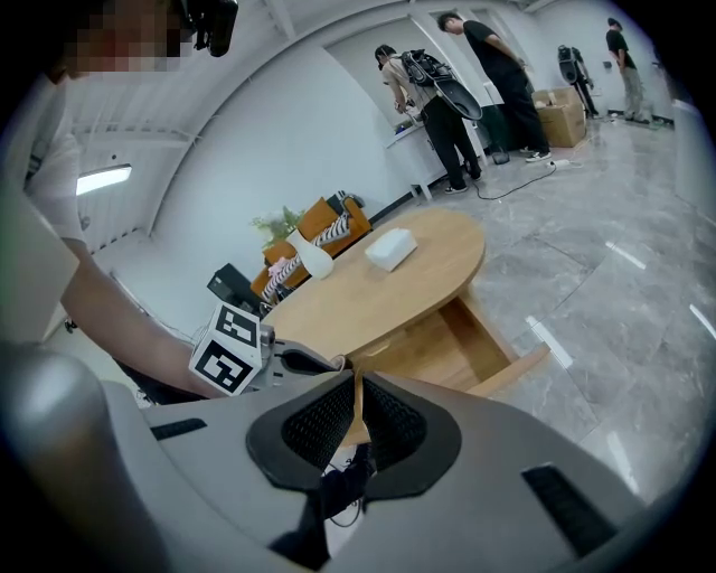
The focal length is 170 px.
**Question:** Range to the white box near (392, 249)? Reply in plain English.
**Answer:** I'd say 0.370 metres.

**Question:** The open wooden drawer near (459, 347) or the white vase near (316, 263), farther from camera? Reply in plain English.
**Answer:** The more distant is the white vase.

**Question:** Camera-wise, the point at (361, 252) or the point at (301, 264), which is closer? Reply in plain English.
**Answer:** The point at (361, 252) is nearer the lens.

**Question:** I'd like to know how much farther the point at (502, 245) is than the point at (284, 215) from where the camera is. Reply in plain English.
**Answer:** The point at (502, 245) is 0.219 metres farther back.

**Question:** Quick sanity check: the point at (454, 275) more than 0.4 metres out from the camera?
**Answer:** No.

**Question:** The point at (279, 364) or the point at (392, 131), which one's closer? Reply in plain English.
**Answer:** Pretty sure it's the point at (279, 364).

